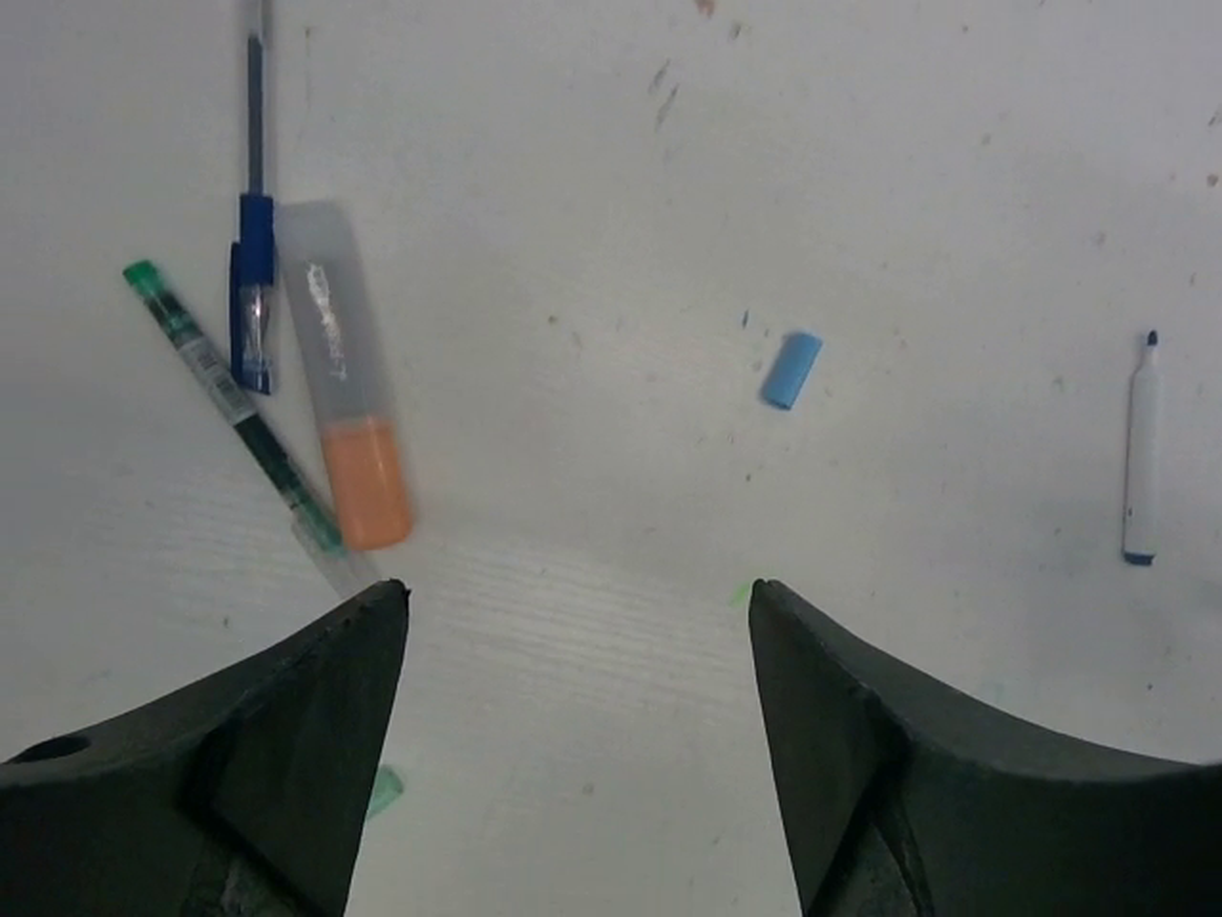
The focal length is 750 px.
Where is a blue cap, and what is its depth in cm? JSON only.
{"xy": [783, 386], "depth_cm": 29.6}
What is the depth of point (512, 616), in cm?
28.6
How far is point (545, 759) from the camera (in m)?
0.297
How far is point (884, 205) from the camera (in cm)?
30.6
